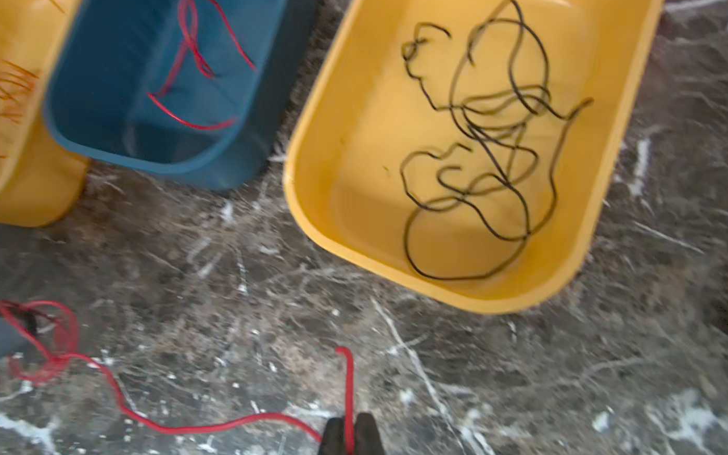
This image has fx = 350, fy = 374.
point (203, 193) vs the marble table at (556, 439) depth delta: 2.9in
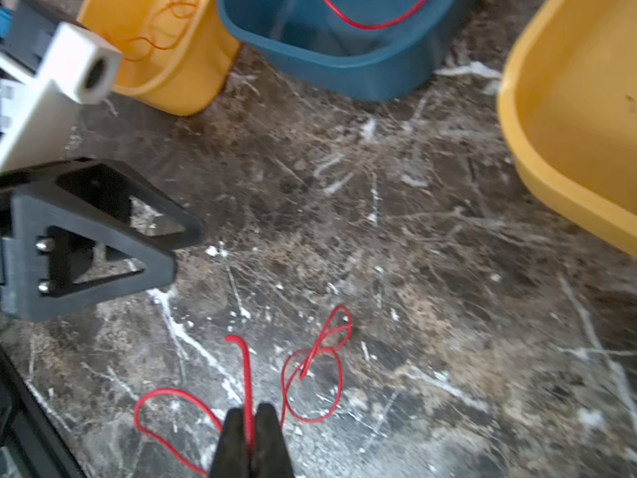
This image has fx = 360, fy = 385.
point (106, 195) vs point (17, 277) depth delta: 2.6in
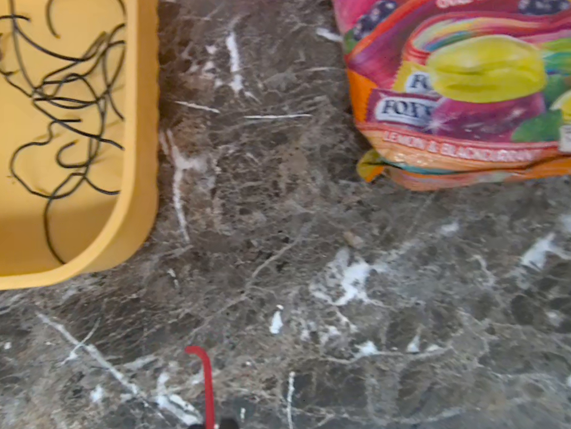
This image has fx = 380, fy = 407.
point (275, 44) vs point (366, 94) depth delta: 1.4in
